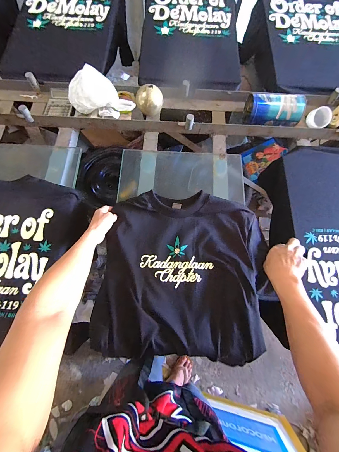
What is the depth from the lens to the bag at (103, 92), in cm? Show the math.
Edges: (73, 77), (118, 119)
True size across the line of sight ≈ 20.3 cm
Size in the image = sqrt((118 - 73)^2 + (119 - 77)^2) = 62 px
Focal length ≈ 220 px
Distance from the camera = focal length * true size / size in the image = 220 * 20.3 / 62 = 72.0 cm
